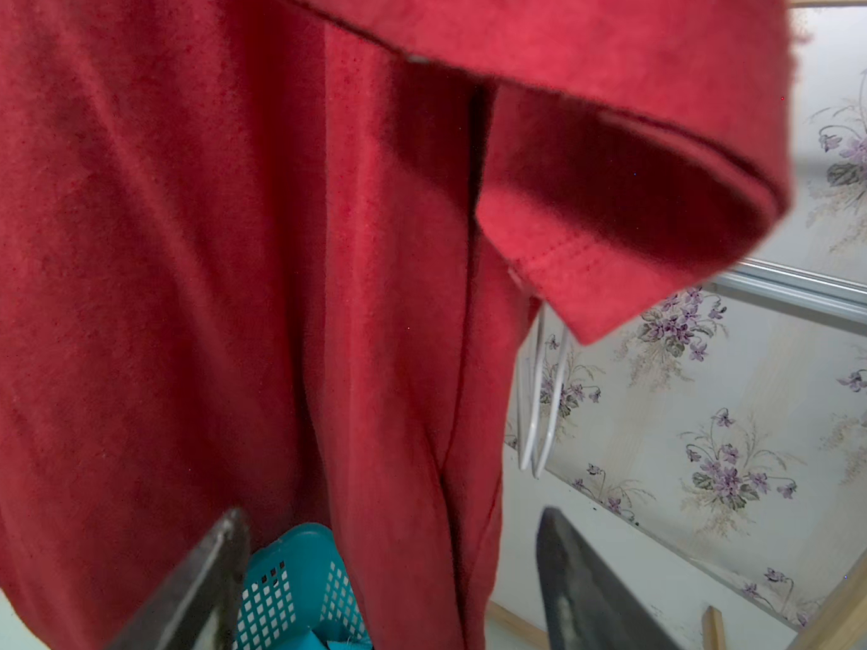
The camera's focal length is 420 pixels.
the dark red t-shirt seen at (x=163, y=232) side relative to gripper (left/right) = left
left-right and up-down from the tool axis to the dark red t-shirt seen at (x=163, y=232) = left 0.091 m and up 0.031 m
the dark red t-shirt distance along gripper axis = 0.096 m
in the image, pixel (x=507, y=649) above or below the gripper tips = below
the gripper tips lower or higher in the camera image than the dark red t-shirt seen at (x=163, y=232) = lower
